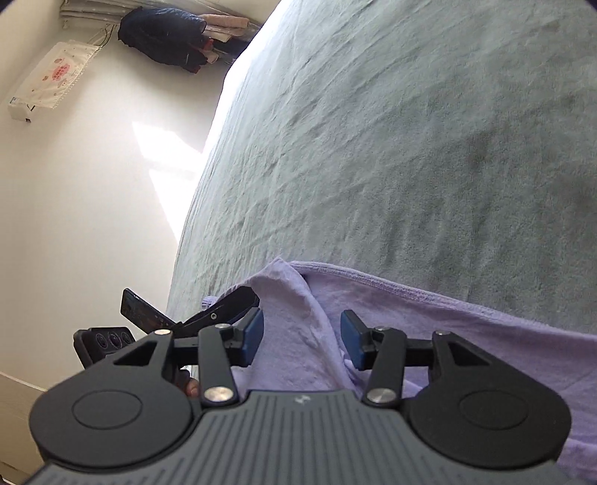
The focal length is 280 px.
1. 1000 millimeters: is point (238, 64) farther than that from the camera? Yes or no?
Yes
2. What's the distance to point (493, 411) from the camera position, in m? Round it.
Maybe 0.04 meters.
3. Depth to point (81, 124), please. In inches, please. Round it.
Approximately 60 inches.
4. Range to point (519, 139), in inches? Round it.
Looks like 4 inches.
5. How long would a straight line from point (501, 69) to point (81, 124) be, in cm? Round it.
Around 247 centimeters, point to point.
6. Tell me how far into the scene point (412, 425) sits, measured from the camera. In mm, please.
I'd estimate 45 millimeters.
